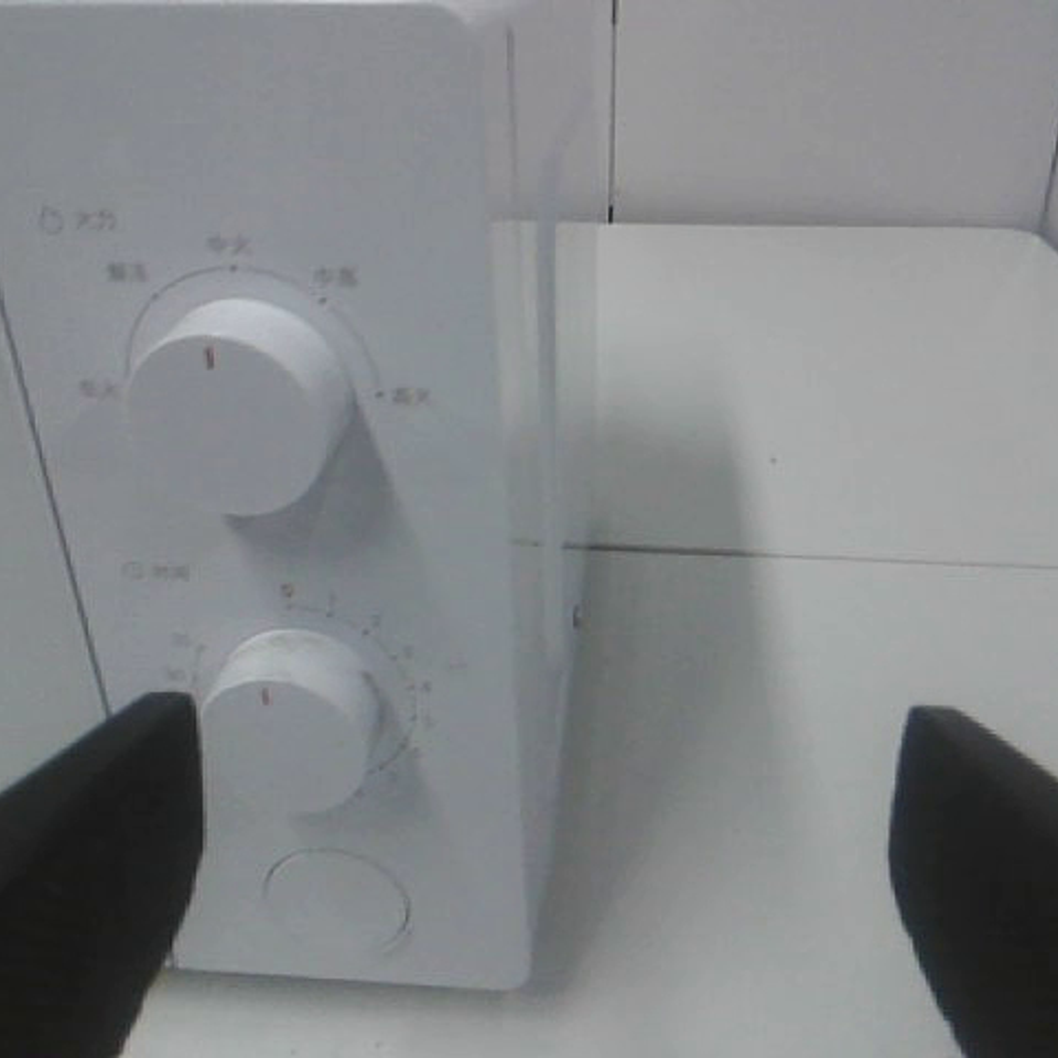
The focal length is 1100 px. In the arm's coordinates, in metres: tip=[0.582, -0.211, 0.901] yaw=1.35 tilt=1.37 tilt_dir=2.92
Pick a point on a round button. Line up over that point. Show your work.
Round button: at (239, 402)
Going straight down, the gripper lands: below the image
Error right in the image ≈ -0.054 m
Error up in the image ≈ 0.085 m
Image right, in the arm's axes = (cos(yaw), sin(yaw)) = (cos(1.35), sin(1.35)) = (0.219, 0.976)
Image up, in the arm's axes = (-sin(yaw), cos(yaw)) = (-0.976, 0.219)
Move = error right · image right + error up · image up = -0.054 · (0.219, 0.976) + 0.085 · (-0.976, 0.219) = (-0.095, -0.034) m
Goal = tip + move = (0.582, -0.211) + (-0.095, -0.034) = (0.487, -0.245) m
Distance to move = √((-0.095)² + (-0.034)²) = 0.101 m
Lined up already (within 0.02 m)? 0.101 ≥ 0.02, so no
